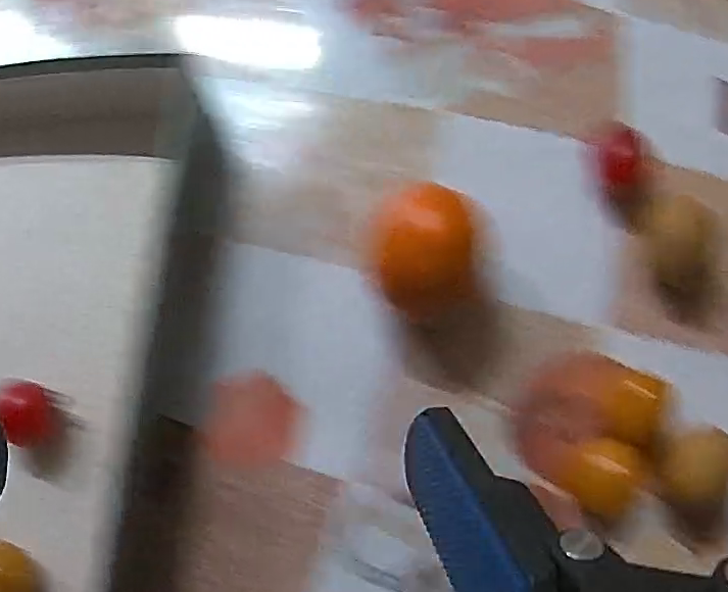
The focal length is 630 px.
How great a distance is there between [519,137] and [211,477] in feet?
0.501

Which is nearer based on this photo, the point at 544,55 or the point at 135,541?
the point at 135,541

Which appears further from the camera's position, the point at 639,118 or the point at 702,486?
the point at 639,118

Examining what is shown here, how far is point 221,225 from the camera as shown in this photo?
210 mm

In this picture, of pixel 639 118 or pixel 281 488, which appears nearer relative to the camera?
pixel 281 488

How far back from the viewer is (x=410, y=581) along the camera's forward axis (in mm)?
174

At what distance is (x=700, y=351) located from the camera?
187 mm

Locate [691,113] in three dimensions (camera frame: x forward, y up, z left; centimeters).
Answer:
(21.0, 6.4, -13.0)

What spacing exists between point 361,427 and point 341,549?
3.8 cm

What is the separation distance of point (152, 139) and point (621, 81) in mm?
180

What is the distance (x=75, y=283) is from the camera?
20.4 cm

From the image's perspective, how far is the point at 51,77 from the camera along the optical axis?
202 millimetres

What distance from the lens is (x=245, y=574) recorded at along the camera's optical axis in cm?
17.7

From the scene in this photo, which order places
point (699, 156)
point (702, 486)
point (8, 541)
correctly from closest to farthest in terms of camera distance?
1. point (702, 486)
2. point (8, 541)
3. point (699, 156)

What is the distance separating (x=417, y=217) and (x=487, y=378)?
0.056 m

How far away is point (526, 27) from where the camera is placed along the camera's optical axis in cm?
22.5

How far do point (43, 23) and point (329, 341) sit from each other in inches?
7.95

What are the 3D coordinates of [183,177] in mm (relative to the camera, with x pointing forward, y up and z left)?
(189, 37, 56)

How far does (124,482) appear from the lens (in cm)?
15.6

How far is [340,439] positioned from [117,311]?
8.6cm

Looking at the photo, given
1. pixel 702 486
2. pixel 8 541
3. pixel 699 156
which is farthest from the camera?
pixel 699 156

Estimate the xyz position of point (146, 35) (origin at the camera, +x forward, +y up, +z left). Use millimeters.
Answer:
(237, 111, 88)

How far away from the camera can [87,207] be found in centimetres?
21.3
